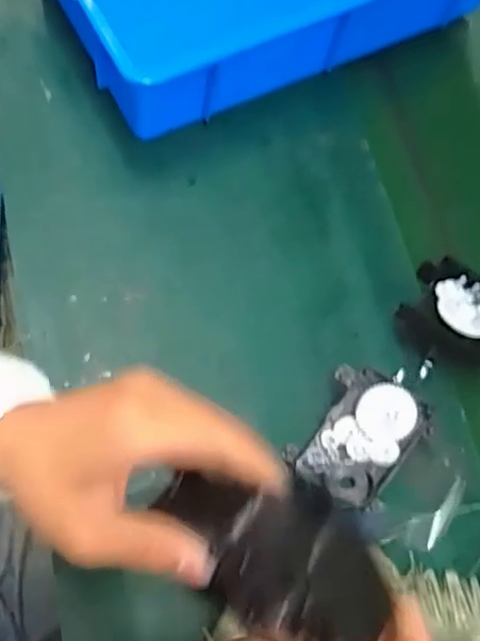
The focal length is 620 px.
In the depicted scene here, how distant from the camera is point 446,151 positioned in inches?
28.64

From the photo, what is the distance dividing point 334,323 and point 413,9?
0.31 m

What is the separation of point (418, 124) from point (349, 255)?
23.0 centimetres

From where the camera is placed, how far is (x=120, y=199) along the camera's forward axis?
580mm

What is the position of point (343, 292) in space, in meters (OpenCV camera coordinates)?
(0.081, -0.019, 0.547)

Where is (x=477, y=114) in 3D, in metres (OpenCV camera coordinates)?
(0.233, -0.203, 0.719)

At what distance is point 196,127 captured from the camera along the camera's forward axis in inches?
23.35

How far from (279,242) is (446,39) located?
288 mm

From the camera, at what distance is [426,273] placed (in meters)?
0.57

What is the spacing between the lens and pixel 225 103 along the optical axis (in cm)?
61.0

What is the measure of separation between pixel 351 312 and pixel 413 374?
7.0 cm

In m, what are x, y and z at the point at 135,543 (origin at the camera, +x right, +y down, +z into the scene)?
(-0.048, 0.102, 0.267)

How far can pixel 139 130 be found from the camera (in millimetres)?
581

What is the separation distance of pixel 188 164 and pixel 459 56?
30.7cm

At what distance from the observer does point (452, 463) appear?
51.4cm

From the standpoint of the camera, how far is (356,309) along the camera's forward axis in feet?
1.78

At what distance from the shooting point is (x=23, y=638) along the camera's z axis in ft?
1.62
